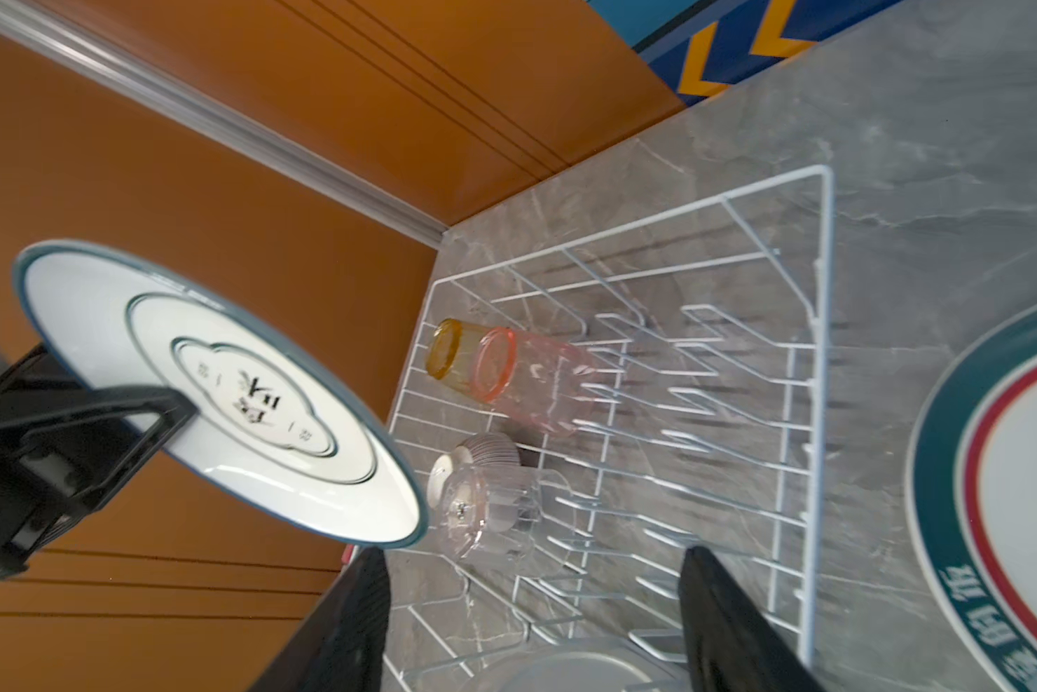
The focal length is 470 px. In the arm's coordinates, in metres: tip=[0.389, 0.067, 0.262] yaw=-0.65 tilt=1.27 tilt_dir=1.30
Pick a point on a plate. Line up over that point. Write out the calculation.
Plate: pixel (284, 438)
Spot straight below the gripper: (923, 621)
Offset right in the picture ~ -0.161 m
Offset up in the picture ~ 0.068 m
Picture right, in the arm's axes = (cos(yaw), sin(yaw)) = (cos(-0.65), sin(-0.65)) = (0.796, -0.605)
Picture up, in the arm's axes = (-sin(yaw), cos(yaw)) = (0.605, 0.796)
Move = offset right * picture right + offset up * picture up = -0.161 * (0.796, -0.605) + 0.068 * (0.605, 0.796) = (-0.087, 0.152) m
New position = tip + move = (0.389, 0.067) + (-0.087, 0.152) = (0.302, 0.219) m
Distance to move = sqrt((-0.087)**2 + 0.152**2) = 0.175 m
Lined up before moving (within 0.02 m)? 0.175 >= 0.02, so no
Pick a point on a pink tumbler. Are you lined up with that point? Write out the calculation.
Pink tumbler: pixel (531, 371)
Spot straight below the gripper: (923, 621)
Offset right in the picture ~ -0.191 m
Offset up in the picture ~ 0.174 m
Picture right, in the arm's axes = (cos(yaw), sin(yaw)) = (cos(-0.65), sin(-0.65)) = (0.796, -0.605)
Picture up, in the arm's axes = (-sin(yaw), cos(yaw)) = (0.605, 0.796)
Move = offset right * picture right + offset up * picture up = -0.191 * (0.796, -0.605) + 0.174 * (0.605, 0.796) = (-0.047, 0.254) m
New position = tip + move = (0.389, 0.067) + (-0.047, 0.254) = (0.342, 0.321) m
Distance to move = sqrt((-0.047)**2 + 0.254**2) = 0.258 m
Lined up (within 0.02 m)? 0.258 >= 0.02, so no
